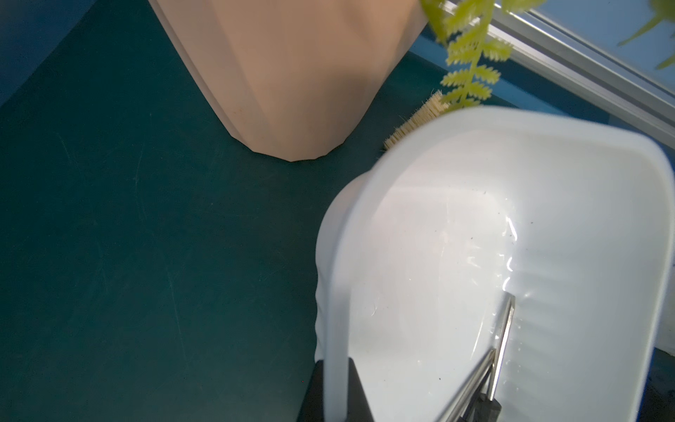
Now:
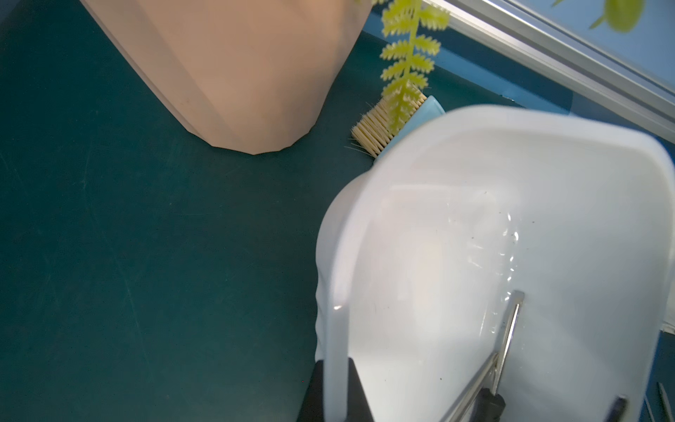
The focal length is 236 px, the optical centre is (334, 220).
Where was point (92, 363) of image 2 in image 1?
[134, 349]
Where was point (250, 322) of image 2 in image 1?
[280, 323]
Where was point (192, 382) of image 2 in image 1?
[224, 376]
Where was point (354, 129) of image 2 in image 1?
[387, 141]
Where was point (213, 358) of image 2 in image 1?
[244, 355]
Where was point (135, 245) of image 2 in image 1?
[178, 241]
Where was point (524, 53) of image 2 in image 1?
[563, 75]
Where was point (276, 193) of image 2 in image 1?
[309, 200]
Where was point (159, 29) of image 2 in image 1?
[234, 47]
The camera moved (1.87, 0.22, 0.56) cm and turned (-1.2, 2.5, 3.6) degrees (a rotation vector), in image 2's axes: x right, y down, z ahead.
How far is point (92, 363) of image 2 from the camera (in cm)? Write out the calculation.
Same point in image 1: (134, 349)
Lens distortion: small, but non-square pixels can throw off triangulation
Estimated depth: about 15.9 cm
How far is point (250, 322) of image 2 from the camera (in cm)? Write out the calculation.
Same point in image 1: (280, 323)
Lens distortion: small, but non-square pixels can throw off triangulation
Estimated depth: about 18.5 cm
